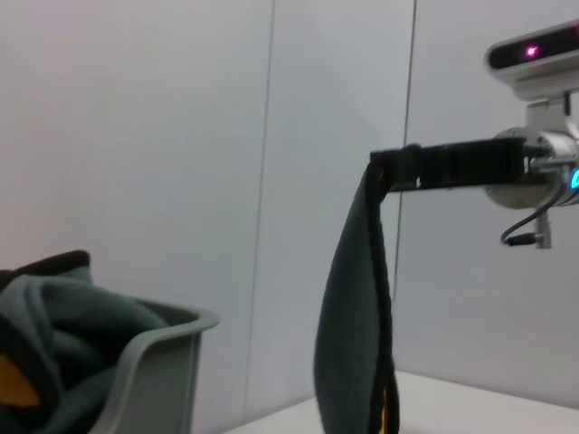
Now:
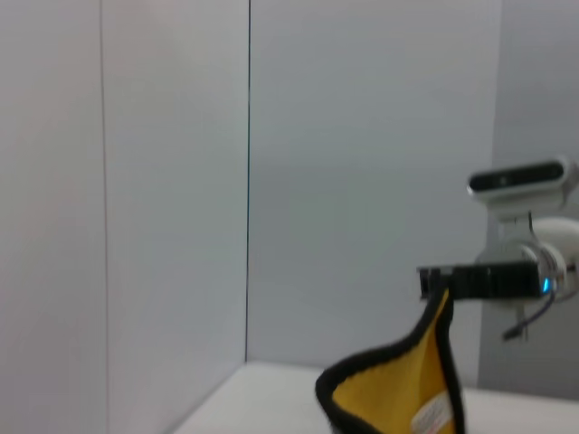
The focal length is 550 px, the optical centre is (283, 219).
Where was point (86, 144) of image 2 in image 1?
[252, 117]
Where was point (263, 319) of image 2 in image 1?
[412, 336]
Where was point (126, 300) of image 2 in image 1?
[273, 262]
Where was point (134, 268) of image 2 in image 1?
[283, 236]
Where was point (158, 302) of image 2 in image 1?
[303, 277]
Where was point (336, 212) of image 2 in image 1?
[493, 228]
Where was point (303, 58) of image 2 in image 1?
[466, 79]
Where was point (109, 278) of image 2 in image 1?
[260, 236]
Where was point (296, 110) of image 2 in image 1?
[456, 128]
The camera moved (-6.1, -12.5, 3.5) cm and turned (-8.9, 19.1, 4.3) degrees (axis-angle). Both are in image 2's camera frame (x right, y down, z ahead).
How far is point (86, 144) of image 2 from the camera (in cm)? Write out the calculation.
Match in image 1: (252, 117)
Lens distortion: small
Corrected for the turn = (252, 117) rotated by (8.9, -19.1, -4.3) degrees = (38, 22)
Parallax in y = 22 - 144 = -122 px
Pixels from centre = 22 - 219 = -197 px
Depth = (focal length × move down - pixels from centre × move ahead) / parallax = (550 × (-12.5) - (-197) × 3.5) / (-122) = (-6875 - (-689.5)) / (-122) = -6185.5 / (-122) = 50.7 cm
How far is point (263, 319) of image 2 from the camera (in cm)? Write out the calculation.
Match in image 1: (412, 336)
Lens distortion: small
Corrected for the turn = (412, 336) rotated by (8.9, -19.1, -4.3) degrees = (230, 244)
Parallax in y = 244 - 319 = -75 px
Pixels from centre = 244 - 219 = 25 px
Depth = (focal length × move down - pixels from centre × move ahead) / parallax = (550 × (-12.5) - 25 × 3.5) / (-75) = (-6875 - 87.5) / (-75) = -6962.5 / (-75) = 92.8 cm
